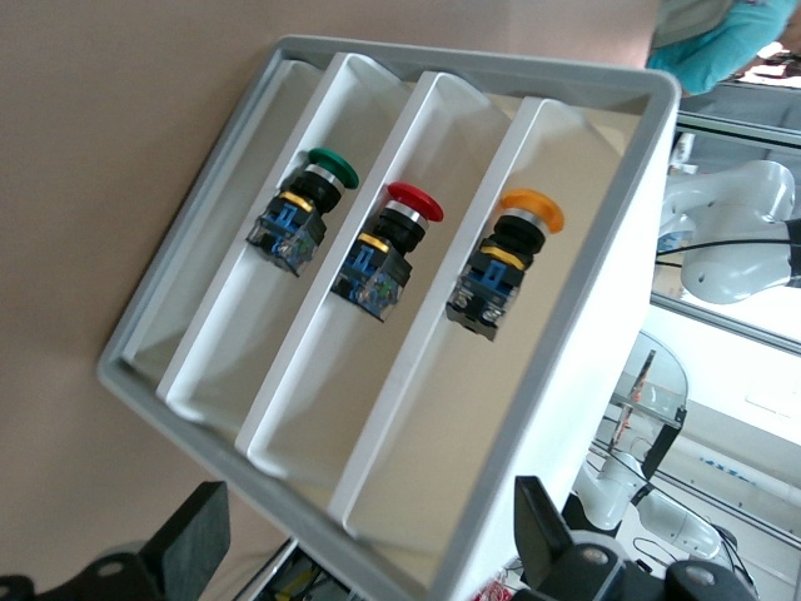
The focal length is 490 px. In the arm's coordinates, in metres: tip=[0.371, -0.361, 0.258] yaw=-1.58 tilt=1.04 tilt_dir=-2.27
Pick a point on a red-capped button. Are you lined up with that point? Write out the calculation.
Red-capped button: pixel (404, 193)
Going straight down, the gripper lands at: (40, 252)
Error right in the picture ≈ 0.140 m
Error up in the picture ≈ 0.029 m
Picture right, in the arm's axes = (cos(yaw), sin(yaw)) = (cos(-1.58), sin(-1.58)) = (-0.009, -1.000)
Picture up, in the arm's axes = (-sin(yaw), cos(yaw)) = (1.000, -0.009)
Move = error right × picture right + error up × picture up = 0.140 × (-0.009, -1.000) + 0.029 × (1.000, -0.009) = (0.028, -0.140) m
New position = tip + move = (0.371, -0.361) + (0.028, -0.140) = (0.399, -0.501) m
Distance to move = √(0.028² + (-0.140)²) = 0.143 m
Lined up (within 0.02 m)? 0.143 ≥ 0.02, so no
